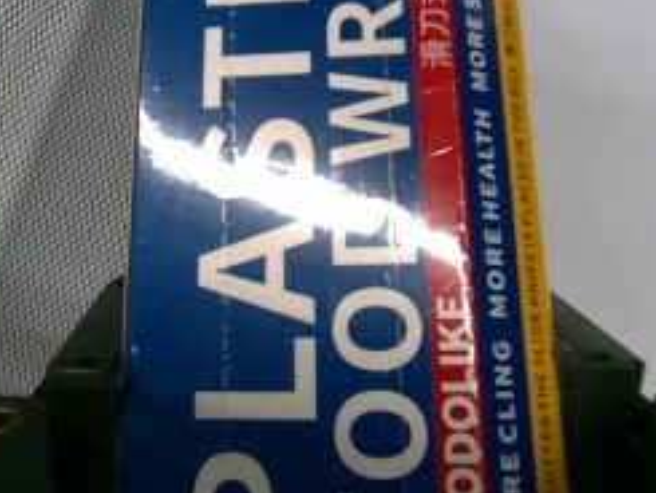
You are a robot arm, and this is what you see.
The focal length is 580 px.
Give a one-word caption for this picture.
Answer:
Packaging
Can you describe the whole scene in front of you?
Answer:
A glossy blue box of plastic food wrap fills the middle of the view, its text running sideways and a streak of light reflecting off its surface. Dark gripper parts are visible on both sides of it near the bottom. Behind it there is a grey mesh-like surface on the left and a plain pale surface on the right.
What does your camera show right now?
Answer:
A blue box of plastic food wrap with large white lettering, red and yellow stripes, and a bright glare across it, is close in front of the camera.
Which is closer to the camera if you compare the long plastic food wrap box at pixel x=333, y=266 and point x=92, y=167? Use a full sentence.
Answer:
Looking at the long plastic food wrap box at pixel x=333, y=266 and point x=92, y=167, the camera sits closer to the long plastic food wrap box at pixel x=333, y=266.
